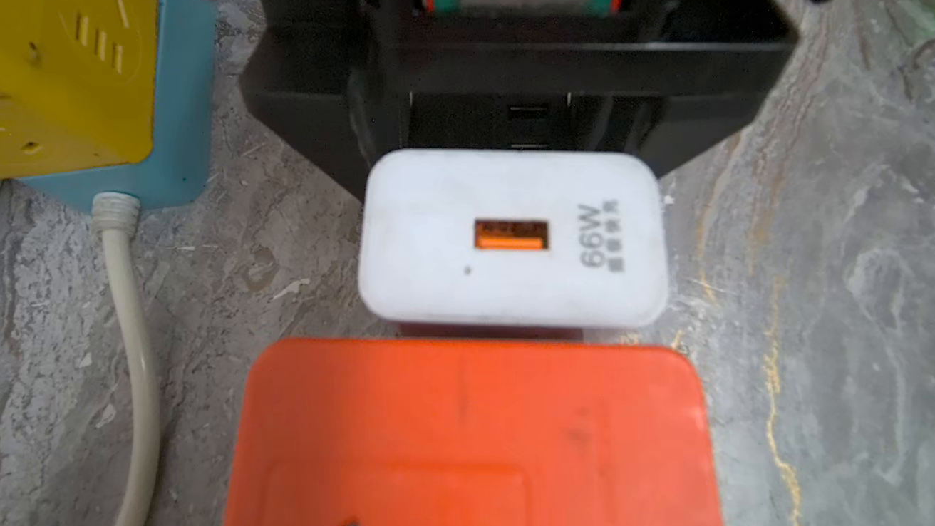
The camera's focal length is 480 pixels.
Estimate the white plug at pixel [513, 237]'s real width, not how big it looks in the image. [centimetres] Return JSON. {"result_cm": 2.6}
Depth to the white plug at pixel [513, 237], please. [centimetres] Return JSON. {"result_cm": 7.5}
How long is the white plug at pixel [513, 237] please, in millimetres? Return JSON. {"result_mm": 47}
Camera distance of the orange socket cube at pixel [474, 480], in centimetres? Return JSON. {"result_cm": 5.6}
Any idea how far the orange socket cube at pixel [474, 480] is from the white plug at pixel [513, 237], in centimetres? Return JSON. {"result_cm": 3.2}
